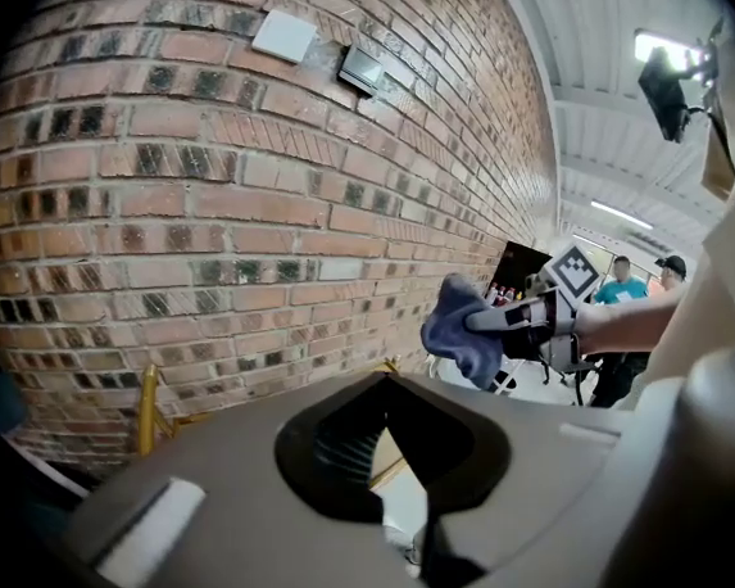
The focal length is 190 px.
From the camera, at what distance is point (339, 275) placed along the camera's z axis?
1.530 ft

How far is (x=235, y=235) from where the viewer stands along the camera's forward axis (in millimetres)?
291

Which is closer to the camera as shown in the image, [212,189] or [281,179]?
[212,189]

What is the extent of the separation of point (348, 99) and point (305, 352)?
1.970 feet

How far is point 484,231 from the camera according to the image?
0.850 metres

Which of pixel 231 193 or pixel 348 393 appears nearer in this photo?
pixel 348 393

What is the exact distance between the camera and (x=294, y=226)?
34.5 cm

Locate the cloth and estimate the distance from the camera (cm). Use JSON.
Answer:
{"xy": [459, 325], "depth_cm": 25.2}

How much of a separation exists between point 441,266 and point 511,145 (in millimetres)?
741

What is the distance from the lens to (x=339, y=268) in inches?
17.99

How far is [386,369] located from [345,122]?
0.691 meters

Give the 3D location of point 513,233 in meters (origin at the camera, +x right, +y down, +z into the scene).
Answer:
(1.102, -0.448, 1.200)

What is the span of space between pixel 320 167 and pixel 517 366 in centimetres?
149.5

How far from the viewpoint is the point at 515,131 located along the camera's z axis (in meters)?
0.628

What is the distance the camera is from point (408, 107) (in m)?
0.329

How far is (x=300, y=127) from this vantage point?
0.839 ft

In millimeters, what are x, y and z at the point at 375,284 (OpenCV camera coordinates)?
(22, -28, 559)

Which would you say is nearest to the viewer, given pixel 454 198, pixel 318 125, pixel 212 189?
pixel 212 189
